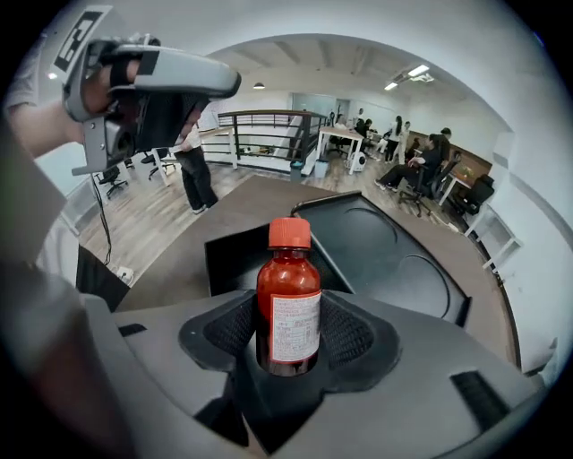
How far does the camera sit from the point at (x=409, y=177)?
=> 1.8 m
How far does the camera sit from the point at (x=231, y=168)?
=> 2.6 m
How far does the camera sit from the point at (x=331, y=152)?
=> 3.9 m
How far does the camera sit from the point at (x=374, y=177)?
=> 2.7 m
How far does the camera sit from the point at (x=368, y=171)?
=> 3.0 m
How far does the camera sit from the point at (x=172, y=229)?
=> 1.3 m
